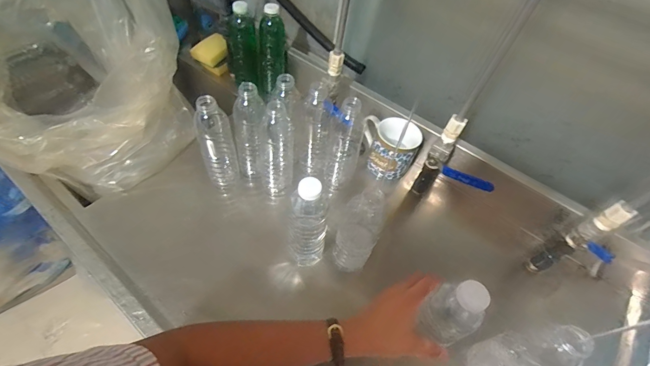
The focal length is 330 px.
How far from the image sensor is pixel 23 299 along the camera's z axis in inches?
47.65

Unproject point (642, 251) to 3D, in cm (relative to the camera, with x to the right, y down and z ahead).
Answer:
(52.1, 11.4, 57.4)

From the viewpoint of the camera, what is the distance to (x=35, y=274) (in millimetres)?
1151

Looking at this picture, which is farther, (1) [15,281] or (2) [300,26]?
(1) [15,281]

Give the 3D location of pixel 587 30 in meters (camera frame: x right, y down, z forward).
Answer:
(0.516, -0.301, 0.685)

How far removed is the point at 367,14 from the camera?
71.9 cm

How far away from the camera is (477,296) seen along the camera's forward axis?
13.93 inches

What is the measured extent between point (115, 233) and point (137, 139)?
184 mm

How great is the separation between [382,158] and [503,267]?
1.115ft

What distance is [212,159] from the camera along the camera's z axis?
0.581 metres

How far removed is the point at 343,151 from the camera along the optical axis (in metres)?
0.633

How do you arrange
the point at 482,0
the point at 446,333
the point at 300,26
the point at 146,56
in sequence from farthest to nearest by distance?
the point at 300,26
the point at 482,0
the point at 146,56
the point at 446,333

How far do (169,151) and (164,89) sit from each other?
121 millimetres

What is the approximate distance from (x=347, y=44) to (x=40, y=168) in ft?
2.299

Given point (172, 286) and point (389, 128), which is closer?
point (172, 286)

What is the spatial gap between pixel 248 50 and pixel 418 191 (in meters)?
0.511

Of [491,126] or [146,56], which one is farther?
[491,126]

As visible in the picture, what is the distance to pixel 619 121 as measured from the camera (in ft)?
1.979

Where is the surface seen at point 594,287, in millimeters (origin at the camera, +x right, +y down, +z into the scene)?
(489, 190, 627)

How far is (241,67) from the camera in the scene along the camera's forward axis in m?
0.811

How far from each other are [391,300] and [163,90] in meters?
0.534

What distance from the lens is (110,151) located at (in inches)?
24.21

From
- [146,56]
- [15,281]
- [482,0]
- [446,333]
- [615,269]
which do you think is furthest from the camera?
[15,281]
